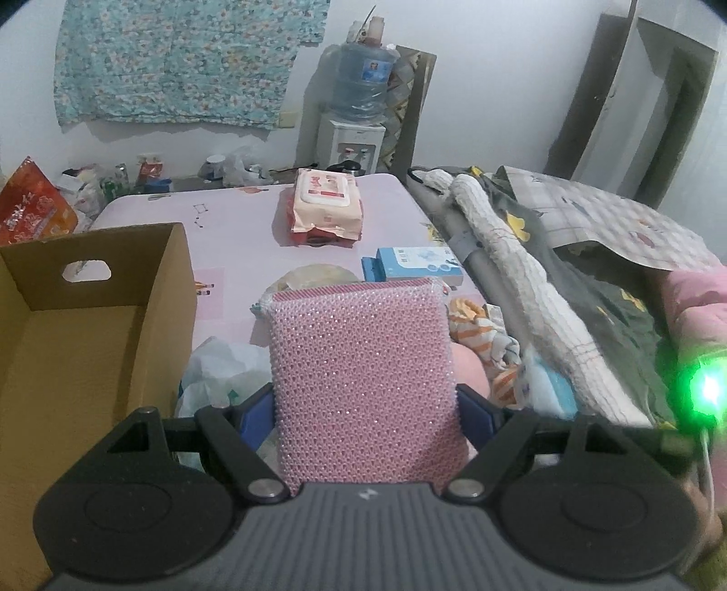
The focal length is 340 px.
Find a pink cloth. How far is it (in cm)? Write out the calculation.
Position in the image: (362, 362)
Edges: (276, 400), (454, 379)
Apparent size = sqrt((454 - 276)^2 + (400 - 379)^2) = 179 px
Real size: about 7.0 cm
Depth = focal length * real size / apparent size = 340 * 7.0 / 179 = 13.3 cm
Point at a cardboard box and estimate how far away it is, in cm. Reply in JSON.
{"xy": [89, 352], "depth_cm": 28.4}
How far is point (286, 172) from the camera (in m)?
1.626
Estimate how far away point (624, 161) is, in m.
2.077
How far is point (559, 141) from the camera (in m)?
1.937
